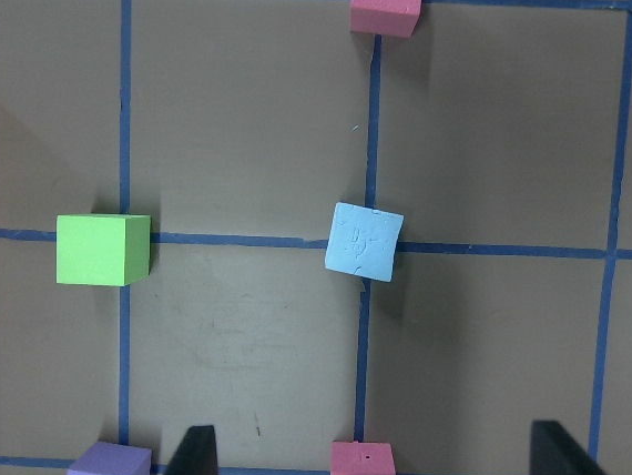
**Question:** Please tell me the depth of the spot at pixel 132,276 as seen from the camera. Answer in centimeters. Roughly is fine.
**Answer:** 48

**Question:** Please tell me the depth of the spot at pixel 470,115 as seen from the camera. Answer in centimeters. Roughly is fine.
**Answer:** 50

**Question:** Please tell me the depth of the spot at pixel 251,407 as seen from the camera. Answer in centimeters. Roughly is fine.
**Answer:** 52

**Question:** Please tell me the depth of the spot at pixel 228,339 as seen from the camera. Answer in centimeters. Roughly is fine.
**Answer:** 52

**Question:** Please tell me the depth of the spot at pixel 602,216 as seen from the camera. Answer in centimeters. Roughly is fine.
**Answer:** 50

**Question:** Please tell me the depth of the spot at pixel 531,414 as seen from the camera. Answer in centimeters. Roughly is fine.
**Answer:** 51

